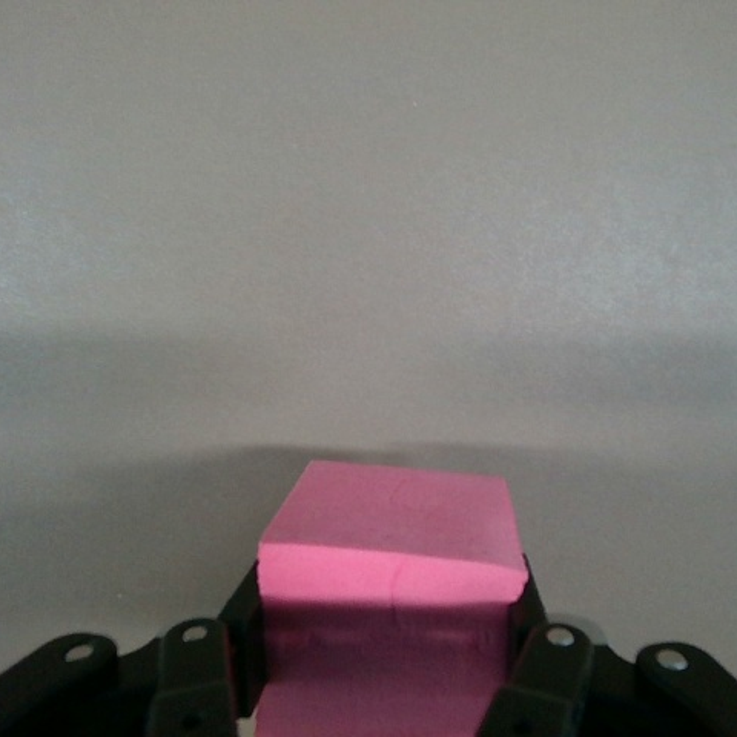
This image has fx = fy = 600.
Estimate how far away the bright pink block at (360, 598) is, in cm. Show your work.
Actual size ≈ 5.5 cm
Endpoints: (262, 598), (513, 600)
Size in pixels = √((513 - 262)² + (600 - 598)²) = 251 px
Distance = focal length × actual size / size in pixels = 600 × 5.5 / 251 = 13.1 cm
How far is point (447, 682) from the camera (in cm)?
13.2
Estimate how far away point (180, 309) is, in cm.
22.6
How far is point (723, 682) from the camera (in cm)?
10.1
